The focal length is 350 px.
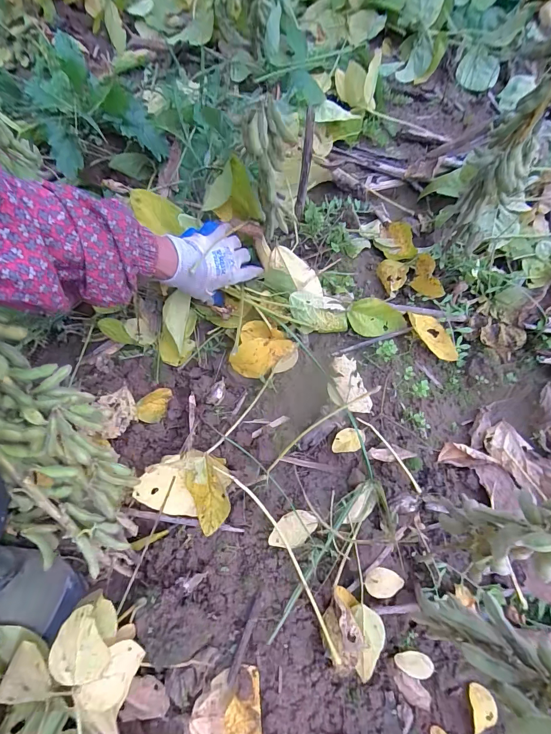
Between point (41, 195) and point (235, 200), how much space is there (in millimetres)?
264

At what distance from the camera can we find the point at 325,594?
431 mm

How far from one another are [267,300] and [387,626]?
0.446 m

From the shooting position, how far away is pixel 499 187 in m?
0.426

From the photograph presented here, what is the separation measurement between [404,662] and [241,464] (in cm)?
29.6

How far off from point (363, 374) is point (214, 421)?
227 millimetres

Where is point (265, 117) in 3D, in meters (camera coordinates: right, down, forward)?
(-0.010, -0.268, 0.376)

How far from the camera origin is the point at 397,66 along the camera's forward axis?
0.908 meters

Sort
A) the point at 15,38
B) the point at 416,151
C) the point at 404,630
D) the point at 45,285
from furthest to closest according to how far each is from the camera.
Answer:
1. the point at 15,38
2. the point at 416,151
3. the point at 404,630
4. the point at 45,285

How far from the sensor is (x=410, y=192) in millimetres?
735

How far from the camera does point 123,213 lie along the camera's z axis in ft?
1.135

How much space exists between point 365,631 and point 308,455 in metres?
0.206

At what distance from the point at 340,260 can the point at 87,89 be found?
509mm

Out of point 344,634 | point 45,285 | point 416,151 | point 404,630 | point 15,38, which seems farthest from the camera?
point 15,38

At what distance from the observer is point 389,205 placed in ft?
2.404

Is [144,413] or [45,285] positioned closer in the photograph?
[45,285]

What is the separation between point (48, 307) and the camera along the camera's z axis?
1.057ft

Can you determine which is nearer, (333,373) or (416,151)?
(333,373)

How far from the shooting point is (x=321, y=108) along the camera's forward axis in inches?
27.65

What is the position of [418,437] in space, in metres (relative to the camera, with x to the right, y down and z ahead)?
(0.197, 0.097, 0.483)

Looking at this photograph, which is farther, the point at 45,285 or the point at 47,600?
the point at 47,600

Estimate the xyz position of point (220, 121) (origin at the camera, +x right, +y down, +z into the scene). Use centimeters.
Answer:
(-9.3, -41.6, 59.4)

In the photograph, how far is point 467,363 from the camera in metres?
0.527
